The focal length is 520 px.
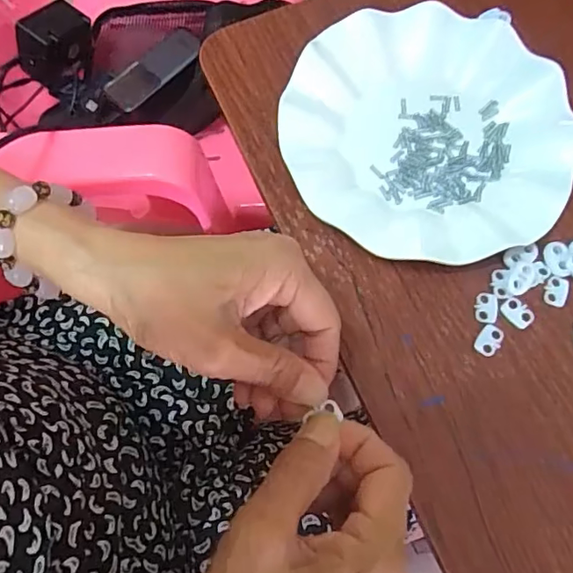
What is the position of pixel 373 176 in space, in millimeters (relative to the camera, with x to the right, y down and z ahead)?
(57, -72, 343)

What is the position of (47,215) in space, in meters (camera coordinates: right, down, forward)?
(-0.107, -0.031, 0.233)

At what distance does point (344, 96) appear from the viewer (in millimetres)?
359

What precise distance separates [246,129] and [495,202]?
0.562 ft

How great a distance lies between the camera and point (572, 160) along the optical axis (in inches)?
12.94

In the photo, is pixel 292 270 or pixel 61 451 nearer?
pixel 292 270

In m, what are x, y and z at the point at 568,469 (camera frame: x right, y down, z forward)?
(0.158, 0.103, 0.293)

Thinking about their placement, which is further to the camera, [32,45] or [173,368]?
[32,45]

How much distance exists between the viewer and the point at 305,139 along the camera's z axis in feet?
1.11

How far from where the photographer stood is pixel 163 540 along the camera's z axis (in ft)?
1.17

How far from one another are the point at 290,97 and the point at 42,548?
28.8 cm

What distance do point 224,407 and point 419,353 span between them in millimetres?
188

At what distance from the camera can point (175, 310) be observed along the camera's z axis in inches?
8.38

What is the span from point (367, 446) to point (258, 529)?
63 millimetres

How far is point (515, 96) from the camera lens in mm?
356

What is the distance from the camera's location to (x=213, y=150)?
2.045 feet

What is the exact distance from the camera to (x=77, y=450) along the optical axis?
1.028 ft

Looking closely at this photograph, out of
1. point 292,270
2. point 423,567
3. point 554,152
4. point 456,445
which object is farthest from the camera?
point 423,567

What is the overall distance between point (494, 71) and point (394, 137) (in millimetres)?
87

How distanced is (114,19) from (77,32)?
7.0 centimetres

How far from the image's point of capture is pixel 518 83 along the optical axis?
1.178ft

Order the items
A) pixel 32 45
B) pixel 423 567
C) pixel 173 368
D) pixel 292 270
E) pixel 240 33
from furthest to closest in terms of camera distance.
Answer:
pixel 423 567, pixel 32 45, pixel 173 368, pixel 240 33, pixel 292 270

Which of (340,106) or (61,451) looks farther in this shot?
(340,106)
